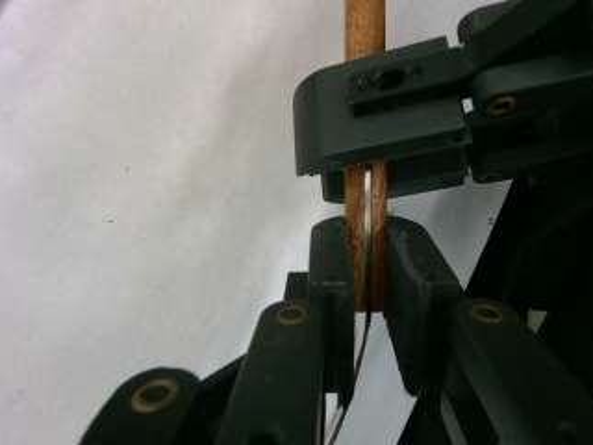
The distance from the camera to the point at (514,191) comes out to 18.2 centimetres.
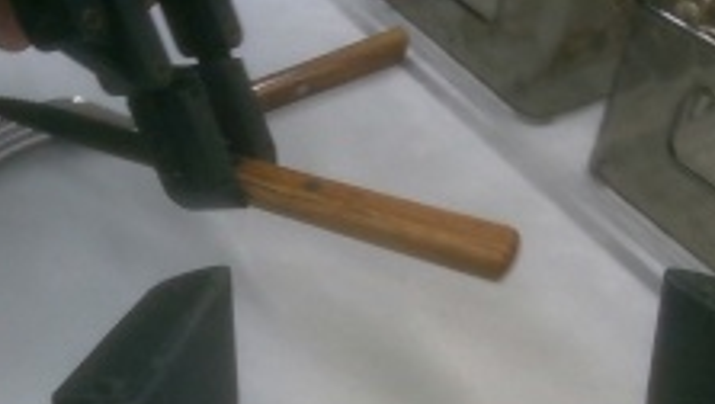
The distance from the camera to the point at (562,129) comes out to 31.2 centimetres.
